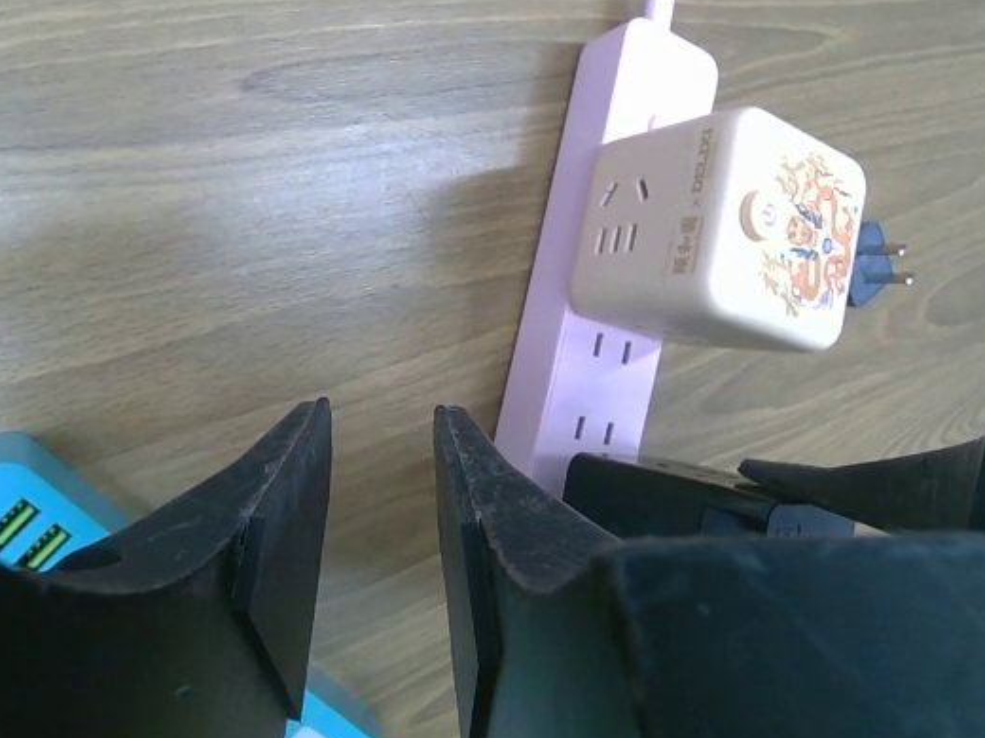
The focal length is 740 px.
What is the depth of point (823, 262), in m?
0.198
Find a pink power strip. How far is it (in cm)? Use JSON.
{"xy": [584, 373], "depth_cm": 24.0}
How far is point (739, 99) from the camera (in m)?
0.301
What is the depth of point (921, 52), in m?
0.352
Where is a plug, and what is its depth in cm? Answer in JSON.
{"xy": [718, 235], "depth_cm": 18.4}
